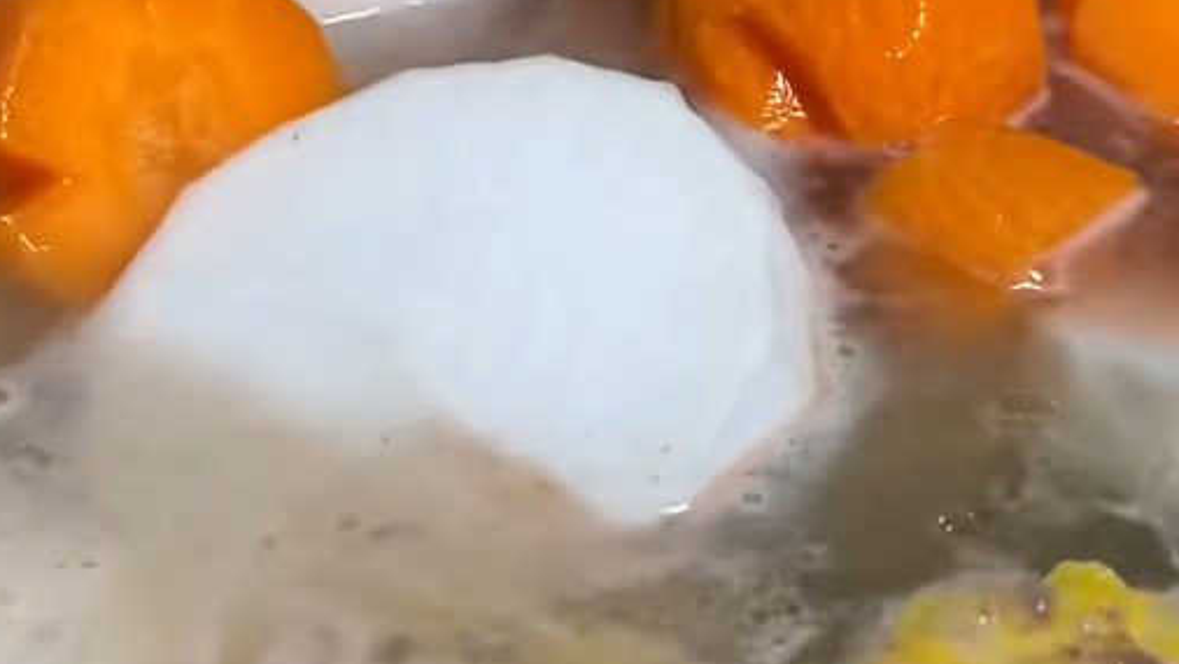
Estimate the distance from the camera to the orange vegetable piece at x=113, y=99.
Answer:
About 40.0 centimetres
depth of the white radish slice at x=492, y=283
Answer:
About 37.8 centimetres
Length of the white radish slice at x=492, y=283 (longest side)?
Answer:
About 6.6 centimetres
